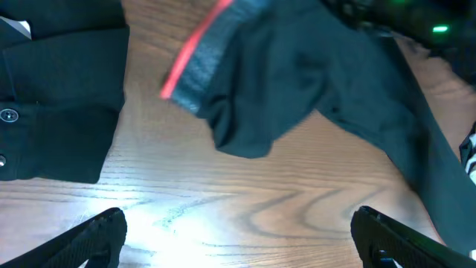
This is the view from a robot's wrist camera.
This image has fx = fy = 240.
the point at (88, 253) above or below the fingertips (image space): below
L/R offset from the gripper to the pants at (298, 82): right by 9.0 centimeters
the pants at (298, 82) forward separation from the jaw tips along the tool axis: 29.4 centimeters
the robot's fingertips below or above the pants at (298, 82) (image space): below
